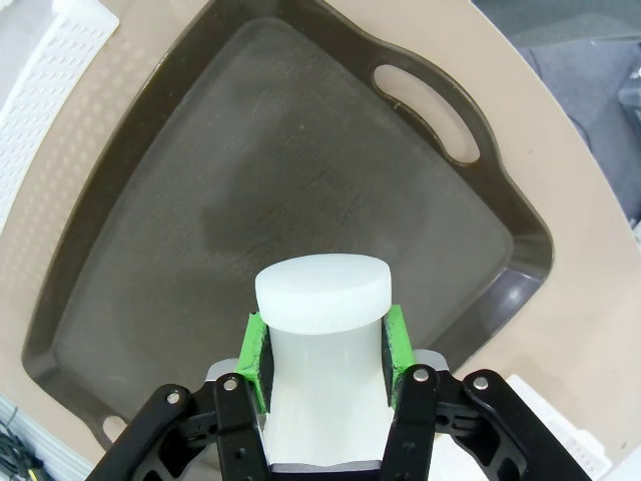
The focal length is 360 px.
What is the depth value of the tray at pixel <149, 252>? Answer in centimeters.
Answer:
It's about 23.8 centimeters away.
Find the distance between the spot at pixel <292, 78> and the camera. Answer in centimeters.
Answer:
20.4 centimeters or so.
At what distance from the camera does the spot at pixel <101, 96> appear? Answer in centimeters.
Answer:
Close to 20.1 centimeters.
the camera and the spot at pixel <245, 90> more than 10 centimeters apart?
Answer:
Yes
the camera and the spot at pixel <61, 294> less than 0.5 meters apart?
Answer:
Yes
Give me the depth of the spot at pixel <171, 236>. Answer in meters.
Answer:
That's 0.235 meters.
